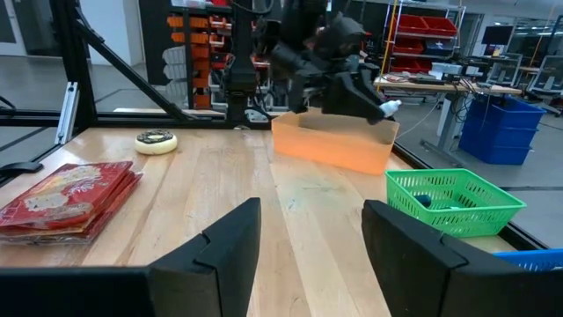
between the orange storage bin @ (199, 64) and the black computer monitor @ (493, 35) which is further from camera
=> black computer monitor
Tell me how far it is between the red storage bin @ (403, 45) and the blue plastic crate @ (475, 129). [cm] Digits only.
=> 136.2
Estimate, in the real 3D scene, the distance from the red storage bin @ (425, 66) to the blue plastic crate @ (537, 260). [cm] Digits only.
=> 365.5
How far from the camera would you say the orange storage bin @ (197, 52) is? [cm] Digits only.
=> 254.0
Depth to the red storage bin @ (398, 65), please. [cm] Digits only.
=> 342.8
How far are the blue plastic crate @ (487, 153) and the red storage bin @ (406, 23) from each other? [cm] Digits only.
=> 183.6
